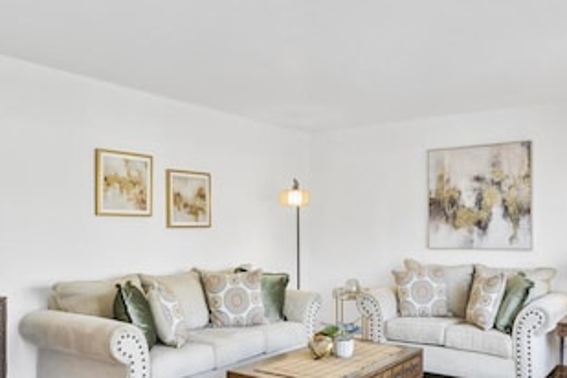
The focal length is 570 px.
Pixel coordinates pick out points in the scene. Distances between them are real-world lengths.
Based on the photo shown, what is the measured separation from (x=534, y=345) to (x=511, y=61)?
2050 millimetres

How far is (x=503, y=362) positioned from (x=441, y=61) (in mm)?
2250

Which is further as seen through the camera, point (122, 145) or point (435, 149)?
point (435, 149)

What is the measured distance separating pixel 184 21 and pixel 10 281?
207 centimetres

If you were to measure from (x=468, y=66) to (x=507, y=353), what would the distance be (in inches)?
83.0

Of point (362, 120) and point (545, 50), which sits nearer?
point (545, 50)

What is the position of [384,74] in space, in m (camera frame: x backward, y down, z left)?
(-4.17, -0.83, -0.74)

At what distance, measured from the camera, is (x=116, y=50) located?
12.2 ft

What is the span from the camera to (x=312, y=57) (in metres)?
3.80

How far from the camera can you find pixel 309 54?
3727 millimetres

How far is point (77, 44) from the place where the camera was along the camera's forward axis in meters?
3.62

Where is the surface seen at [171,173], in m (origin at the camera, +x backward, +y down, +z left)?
(-4.97, -0.12, 0.95)

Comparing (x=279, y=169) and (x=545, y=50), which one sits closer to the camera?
(x=545, y=50)

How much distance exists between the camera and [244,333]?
4.19m

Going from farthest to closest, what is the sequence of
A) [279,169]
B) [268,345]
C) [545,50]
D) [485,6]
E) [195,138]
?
1. [279,169]
2. [195,138]
3. [268,345]
4. [545,50]
5. [485,6]

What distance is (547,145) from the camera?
5.03 m

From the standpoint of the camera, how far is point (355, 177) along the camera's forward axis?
20.7ft

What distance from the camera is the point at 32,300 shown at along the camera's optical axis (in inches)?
154

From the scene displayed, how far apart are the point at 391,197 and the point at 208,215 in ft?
6.48

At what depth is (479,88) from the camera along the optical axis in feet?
15.0

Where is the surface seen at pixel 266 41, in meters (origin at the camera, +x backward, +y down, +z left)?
(-3.49, -0.88, 0.09)

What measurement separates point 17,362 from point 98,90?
203cm

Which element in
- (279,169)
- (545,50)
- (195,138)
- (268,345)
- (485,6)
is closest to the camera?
(485,6)
